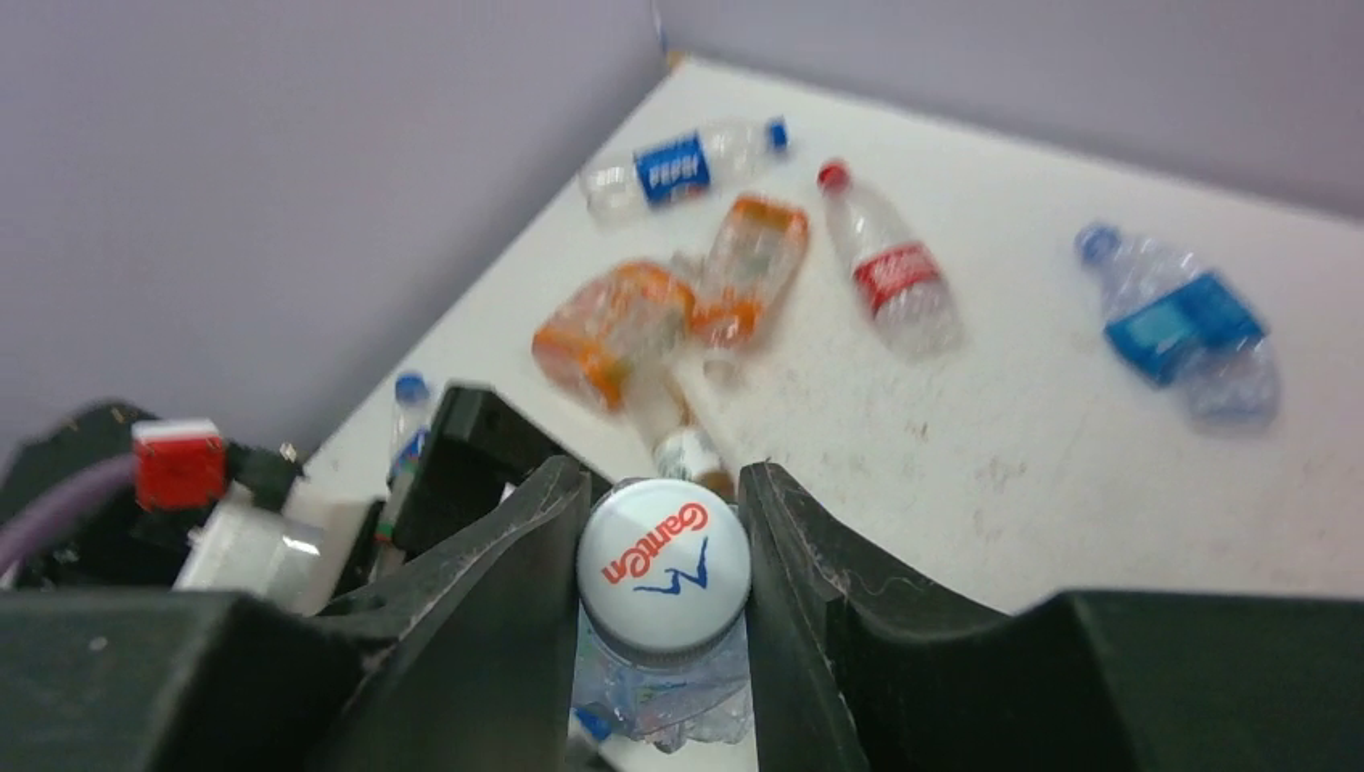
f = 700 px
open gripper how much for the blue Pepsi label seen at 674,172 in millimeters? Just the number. 73
